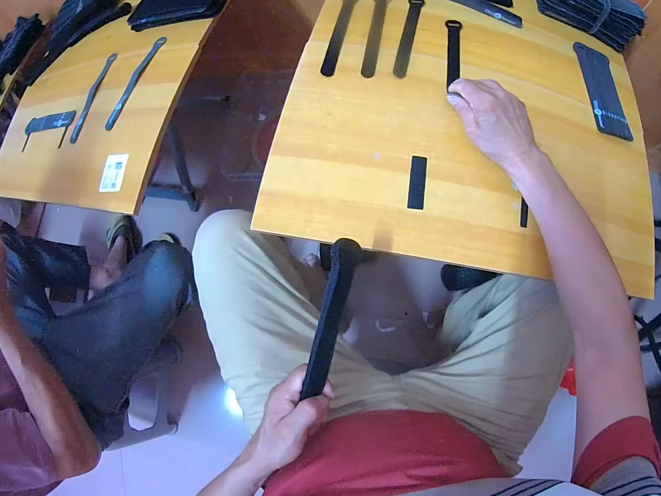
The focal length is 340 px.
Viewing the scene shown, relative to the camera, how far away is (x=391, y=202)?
39.4 centimetres

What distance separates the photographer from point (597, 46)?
1.352ft

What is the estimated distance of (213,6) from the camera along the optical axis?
1.530 ft

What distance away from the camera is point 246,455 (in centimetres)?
30.6

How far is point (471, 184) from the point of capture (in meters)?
0.392

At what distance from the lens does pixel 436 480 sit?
248 mm

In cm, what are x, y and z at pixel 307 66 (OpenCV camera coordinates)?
(-3.9, -26.2, 43.6)

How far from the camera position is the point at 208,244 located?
0.437 meters

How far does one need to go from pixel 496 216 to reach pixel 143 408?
0.891m

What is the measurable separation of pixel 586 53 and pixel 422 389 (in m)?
0.669

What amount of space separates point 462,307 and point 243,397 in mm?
476

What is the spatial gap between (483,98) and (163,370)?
90.5 centimetres

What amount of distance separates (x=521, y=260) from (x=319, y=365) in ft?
0.893

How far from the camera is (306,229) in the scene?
39.4 cm

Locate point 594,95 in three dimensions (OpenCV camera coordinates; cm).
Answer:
(44.1, -27.4, 40.1)

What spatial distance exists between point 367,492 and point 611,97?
69.6 centimetres

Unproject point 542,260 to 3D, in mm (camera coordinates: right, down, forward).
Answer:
(266, 14, 365)

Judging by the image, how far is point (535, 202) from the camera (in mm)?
328
